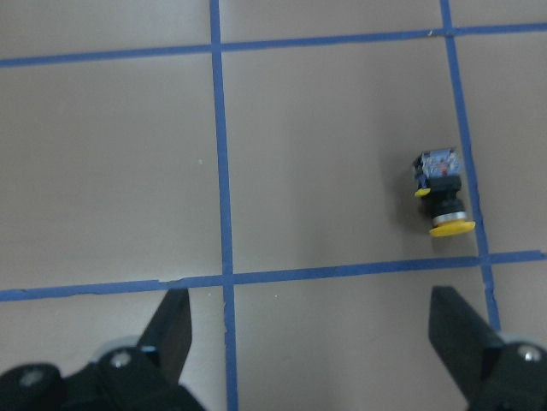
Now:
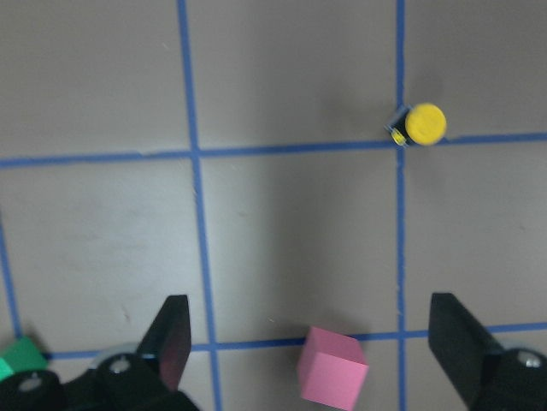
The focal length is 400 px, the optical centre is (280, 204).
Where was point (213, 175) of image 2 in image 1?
[249, 305]
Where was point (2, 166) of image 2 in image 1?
out of view
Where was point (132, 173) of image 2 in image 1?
[148, 306]
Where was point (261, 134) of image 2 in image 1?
[308, 253]
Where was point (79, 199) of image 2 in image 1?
[77, 343]
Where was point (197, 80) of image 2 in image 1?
[232, 192]
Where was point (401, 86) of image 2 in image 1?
[469, 192]
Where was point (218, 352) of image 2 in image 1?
out of view
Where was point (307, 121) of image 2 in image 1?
[362, 235]
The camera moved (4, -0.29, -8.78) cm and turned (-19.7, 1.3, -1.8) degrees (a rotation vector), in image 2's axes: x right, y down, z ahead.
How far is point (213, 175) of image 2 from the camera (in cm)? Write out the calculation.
Same point in image 1: (249, 305)
Lens distortion: small
With the camera's turn undone = (249, 305) rotated by (19.7, -1.3, 1.8) degrees = (240, 164)
Shift in x = 240 − 213 = 27 px
Pixels from centre = 240 − 280 = -40 px
Depth = (focal length × move right − pixels from centre × move ahead) / shift = (400 × 4 − (-40) × (-8.78)) / 27 = (1600 − 351.2) / 27 = 1248.8 / 27 = 46.3 cm
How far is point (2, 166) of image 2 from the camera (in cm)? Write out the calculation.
Same point in image 1: out of view, so can't triangulate
Estimated depth ≈ 45.6 cm
